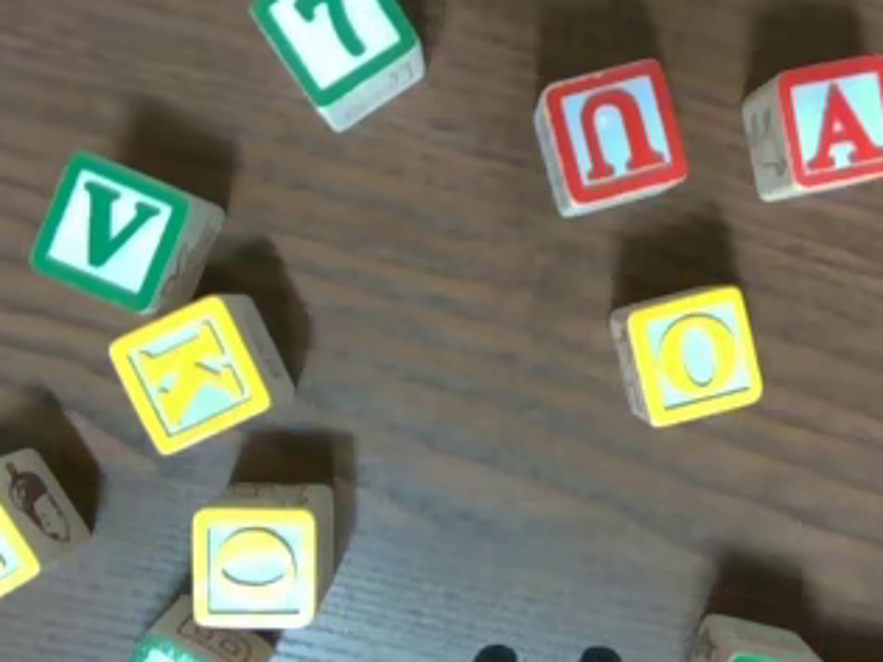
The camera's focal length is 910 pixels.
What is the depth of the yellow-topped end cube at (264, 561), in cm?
22.8
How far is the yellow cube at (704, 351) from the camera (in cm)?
22.8
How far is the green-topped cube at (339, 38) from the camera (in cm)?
21.5
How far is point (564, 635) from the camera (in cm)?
26.1
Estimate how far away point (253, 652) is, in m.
0.246
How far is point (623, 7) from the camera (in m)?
0.248
